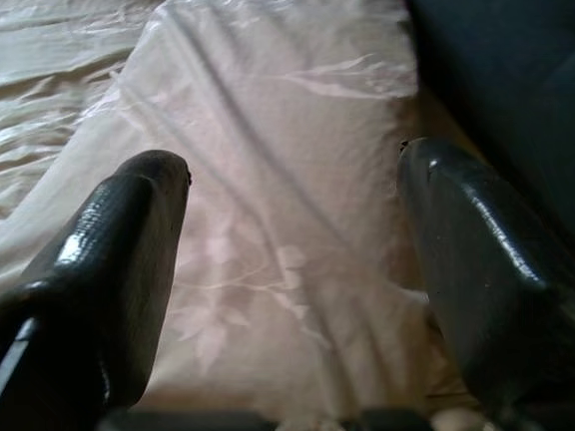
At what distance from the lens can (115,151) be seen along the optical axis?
364mm

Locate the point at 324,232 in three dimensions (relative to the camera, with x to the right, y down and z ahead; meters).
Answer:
(0.026, 0.012, 0.279)

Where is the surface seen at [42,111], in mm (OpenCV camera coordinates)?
(-360, -153, 576)

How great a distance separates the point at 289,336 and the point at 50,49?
694 mm

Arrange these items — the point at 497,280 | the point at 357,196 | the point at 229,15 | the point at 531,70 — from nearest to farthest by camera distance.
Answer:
the point at 497,280
the point at 357,196
the point at 531,70
the point at 229,15

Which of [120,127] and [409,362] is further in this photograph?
[120,127]

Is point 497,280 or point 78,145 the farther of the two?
point 78,145

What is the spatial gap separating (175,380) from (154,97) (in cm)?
29.5

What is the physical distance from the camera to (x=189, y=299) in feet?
0.83

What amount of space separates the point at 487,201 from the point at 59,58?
2.493ft

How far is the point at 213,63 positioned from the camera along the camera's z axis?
436 millimetres

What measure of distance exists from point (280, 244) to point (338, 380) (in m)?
0.10

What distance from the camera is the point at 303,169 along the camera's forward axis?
32.9 centimetres

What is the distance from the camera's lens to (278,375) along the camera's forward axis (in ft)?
0.71

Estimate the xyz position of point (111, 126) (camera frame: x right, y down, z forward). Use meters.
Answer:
(-0.174, -0.089, 0.391)

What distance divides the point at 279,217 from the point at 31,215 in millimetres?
205

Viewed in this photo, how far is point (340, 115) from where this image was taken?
14.25 inches

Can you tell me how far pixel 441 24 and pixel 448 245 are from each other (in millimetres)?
511

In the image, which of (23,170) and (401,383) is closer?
(401,383)

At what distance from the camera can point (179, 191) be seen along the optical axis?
0.09 meters

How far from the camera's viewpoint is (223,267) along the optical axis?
10.34 inches

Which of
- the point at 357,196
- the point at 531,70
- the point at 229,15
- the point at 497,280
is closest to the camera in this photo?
the point at 497,280

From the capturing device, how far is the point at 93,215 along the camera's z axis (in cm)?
6.2
